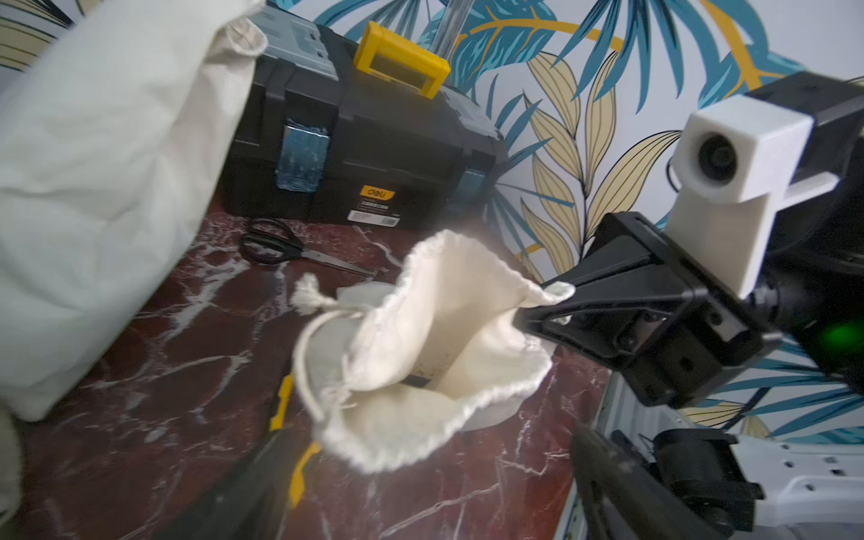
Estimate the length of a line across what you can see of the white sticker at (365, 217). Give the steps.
Physical span: about 8.3 cm
Edge pixels: (348, 214), (397, 223)
Apparent span = sqrt((397 - 348)^2 + (223 - 214)^2) = 50 px
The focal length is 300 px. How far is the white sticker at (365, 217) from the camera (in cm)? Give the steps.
Depth = focal length * physical span / apparent span = 300 * 8.3 / 50 = 49.8 cm
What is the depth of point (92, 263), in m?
0.212
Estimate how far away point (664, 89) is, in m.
0.502
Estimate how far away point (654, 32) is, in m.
0.491
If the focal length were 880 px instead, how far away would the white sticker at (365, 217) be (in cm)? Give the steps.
Depth = focal length * physical span / apparent span = 880 * 8.3 / 50 = 146.1 cm
